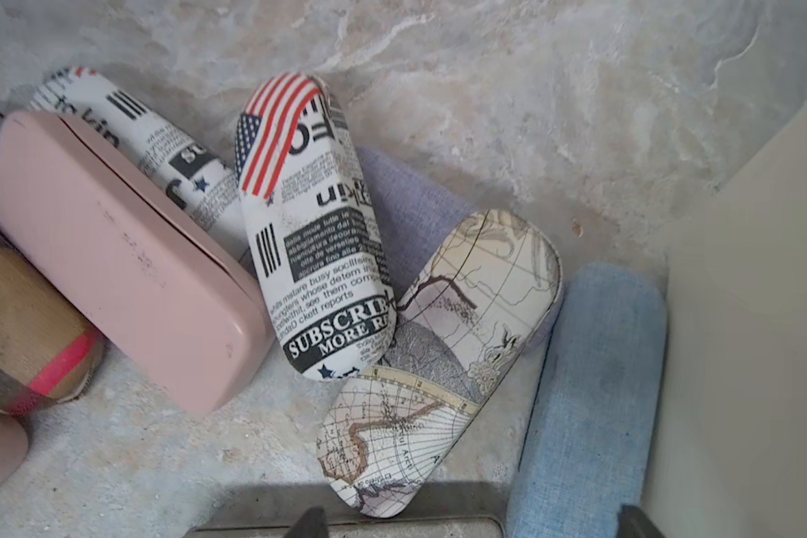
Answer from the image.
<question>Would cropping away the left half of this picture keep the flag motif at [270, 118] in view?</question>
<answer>No.</answer>
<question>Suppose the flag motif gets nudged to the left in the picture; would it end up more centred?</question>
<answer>No.</answer>
